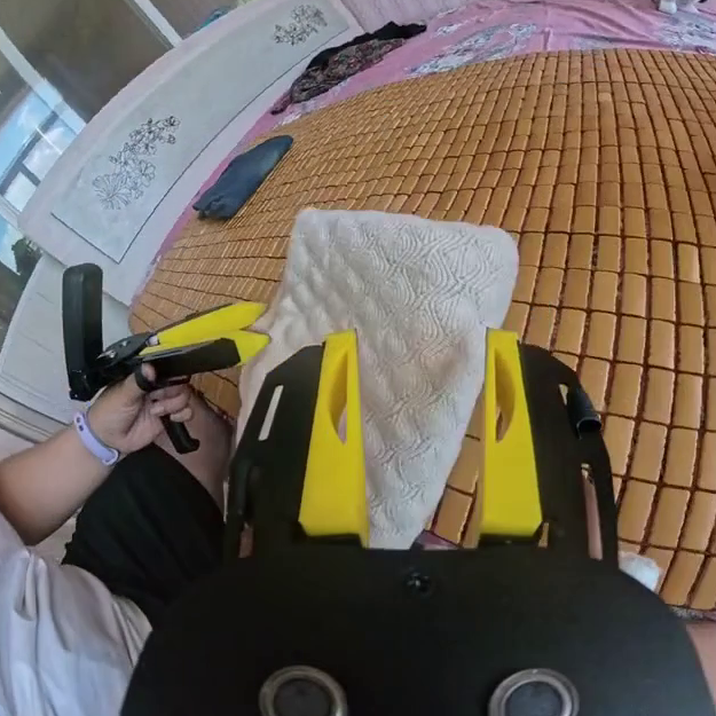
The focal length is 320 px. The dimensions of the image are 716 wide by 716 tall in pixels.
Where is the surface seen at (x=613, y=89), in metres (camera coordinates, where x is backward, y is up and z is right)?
(-0.243, 0.369, 0.332)

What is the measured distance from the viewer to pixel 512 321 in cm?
22.1

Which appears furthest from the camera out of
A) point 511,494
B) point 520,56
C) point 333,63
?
point 333,63

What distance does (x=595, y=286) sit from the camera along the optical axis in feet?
0.62

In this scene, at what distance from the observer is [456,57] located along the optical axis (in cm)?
52.2

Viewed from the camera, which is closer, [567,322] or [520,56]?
[567,322]

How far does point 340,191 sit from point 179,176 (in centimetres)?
91.9

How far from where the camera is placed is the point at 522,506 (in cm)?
5.8

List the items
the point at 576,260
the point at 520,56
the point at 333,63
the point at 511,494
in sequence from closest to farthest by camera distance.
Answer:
the point at 511,494 → the point at 576,260 → the point at 520,56 → the point at 333,63

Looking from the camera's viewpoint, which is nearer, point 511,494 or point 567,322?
point 511,494

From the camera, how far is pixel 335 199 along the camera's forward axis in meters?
0.45

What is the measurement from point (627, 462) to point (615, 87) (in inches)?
19.18

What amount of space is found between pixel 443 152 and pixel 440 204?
11.4 centimetres

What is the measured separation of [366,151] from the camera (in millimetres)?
476

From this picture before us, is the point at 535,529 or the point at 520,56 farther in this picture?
the point at 520,56

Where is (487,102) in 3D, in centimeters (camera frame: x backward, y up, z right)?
(-36.6, 39.3, 18.2)

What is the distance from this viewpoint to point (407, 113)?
477 mm

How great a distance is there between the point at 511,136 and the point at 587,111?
0.369 ft

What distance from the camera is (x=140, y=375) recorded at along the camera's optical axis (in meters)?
0.25

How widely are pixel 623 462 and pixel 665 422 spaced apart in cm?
3.7

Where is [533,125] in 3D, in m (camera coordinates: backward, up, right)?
(-0.297, 0.296, 0.210)

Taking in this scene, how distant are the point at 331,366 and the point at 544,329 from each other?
0.18 metres

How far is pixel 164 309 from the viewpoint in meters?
0.69
